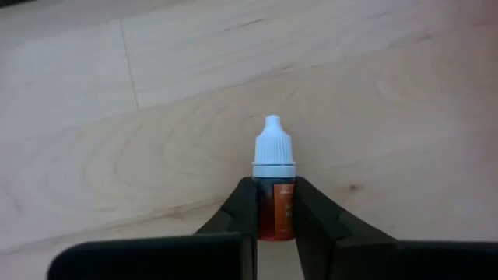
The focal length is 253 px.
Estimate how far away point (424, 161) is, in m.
0.097
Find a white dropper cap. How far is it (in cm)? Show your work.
Pixel: (273, 148)
Opposite edges: (273, 115), (273, 177)
Apparent size = 177 - 115 = 62 px
True size ~ 2.4 cm
Distance = focal length * true size / apparent size = 253 * 2.4 / 62 = 9.8 cm
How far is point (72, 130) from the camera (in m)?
0.102
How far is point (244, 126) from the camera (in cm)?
10.0
